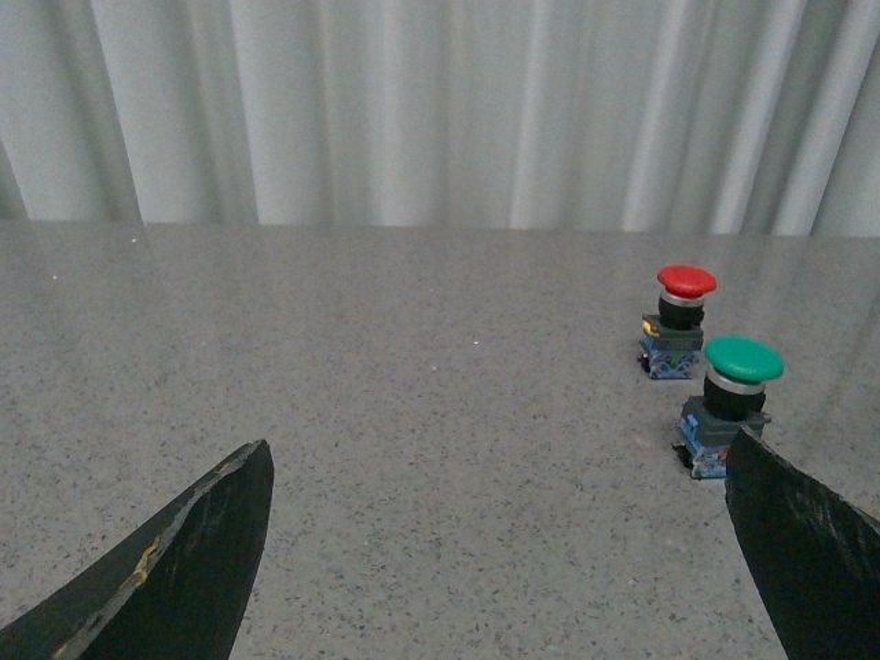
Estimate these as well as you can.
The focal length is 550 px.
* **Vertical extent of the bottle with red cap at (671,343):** 77 mm
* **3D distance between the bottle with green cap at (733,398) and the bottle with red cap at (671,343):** 105 mm
